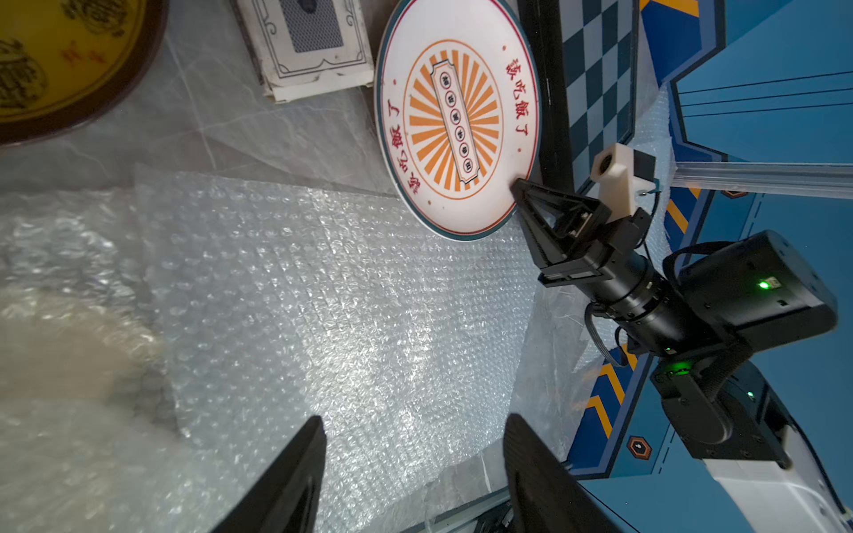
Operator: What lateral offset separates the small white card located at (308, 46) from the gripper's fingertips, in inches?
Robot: 2.2 inches to the left, roughly.
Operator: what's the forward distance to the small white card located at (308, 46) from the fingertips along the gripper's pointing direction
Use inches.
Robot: Roughly 4.8 inches.
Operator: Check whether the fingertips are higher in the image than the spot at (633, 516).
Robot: Yes.
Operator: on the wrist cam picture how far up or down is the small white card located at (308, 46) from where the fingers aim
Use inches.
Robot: Approximately 4.4 inches up.
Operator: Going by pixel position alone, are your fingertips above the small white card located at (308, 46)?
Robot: No.
